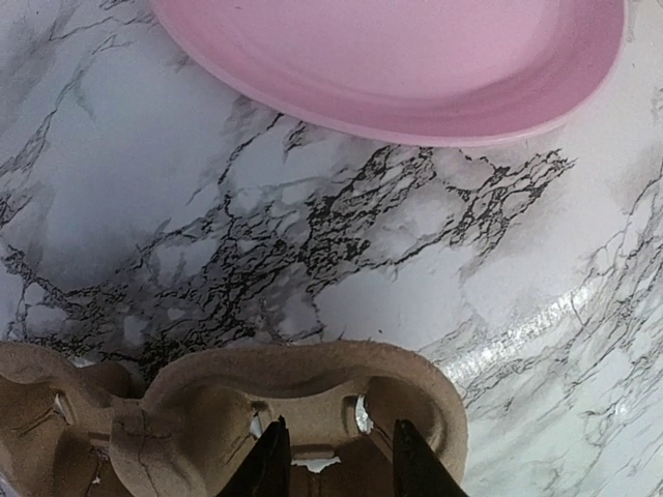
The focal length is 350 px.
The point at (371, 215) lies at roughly 12.5 cm from the camera.
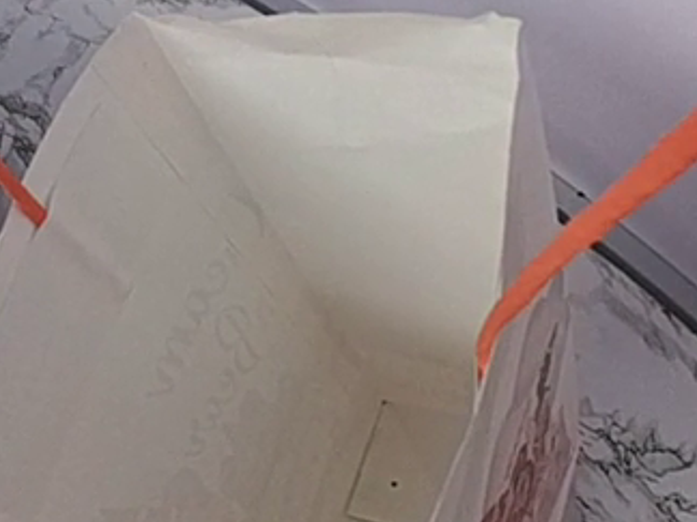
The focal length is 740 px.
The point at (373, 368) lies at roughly 34.1 cm from the camera.
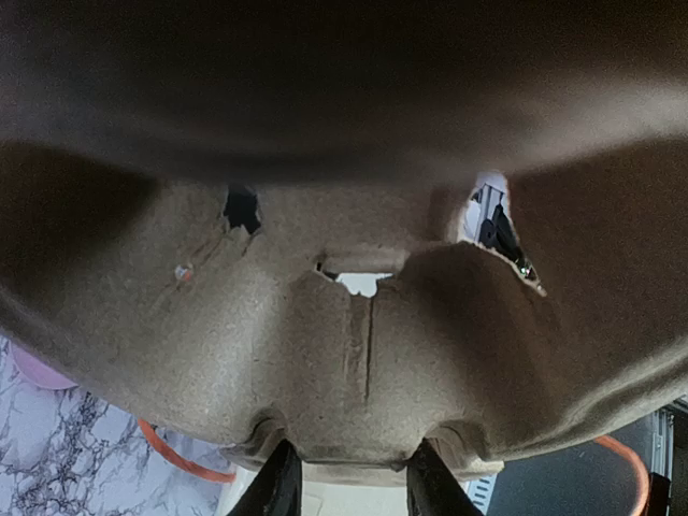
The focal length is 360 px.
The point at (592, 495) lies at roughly 41.2 cm from the camera.
